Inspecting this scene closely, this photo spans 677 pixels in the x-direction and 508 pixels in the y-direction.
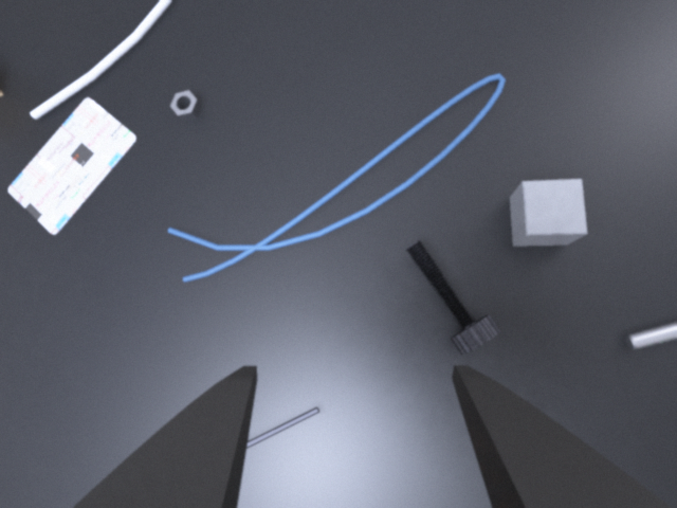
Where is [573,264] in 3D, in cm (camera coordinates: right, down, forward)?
(12.9, 0.5, 23.4)

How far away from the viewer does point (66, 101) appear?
30.6 centimetres

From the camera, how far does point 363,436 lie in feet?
0.770

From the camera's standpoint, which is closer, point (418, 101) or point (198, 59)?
point (418, 101)

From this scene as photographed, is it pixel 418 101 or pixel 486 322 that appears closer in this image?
pixel 486 322

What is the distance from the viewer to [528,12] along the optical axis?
0.265m

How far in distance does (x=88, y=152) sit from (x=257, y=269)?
0.490 ft

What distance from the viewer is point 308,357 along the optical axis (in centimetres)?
24.7

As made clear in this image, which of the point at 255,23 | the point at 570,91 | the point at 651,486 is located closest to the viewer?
the point at 651,486

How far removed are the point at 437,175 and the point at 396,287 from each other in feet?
0.234

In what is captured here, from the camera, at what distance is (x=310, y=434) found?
0.239 m

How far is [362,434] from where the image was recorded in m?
0.235

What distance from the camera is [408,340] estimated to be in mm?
240

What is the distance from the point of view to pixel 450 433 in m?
0.228

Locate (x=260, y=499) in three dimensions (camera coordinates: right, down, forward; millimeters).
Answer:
(-43, 135, 237)

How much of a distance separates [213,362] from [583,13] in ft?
1.007

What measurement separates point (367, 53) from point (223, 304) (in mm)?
184
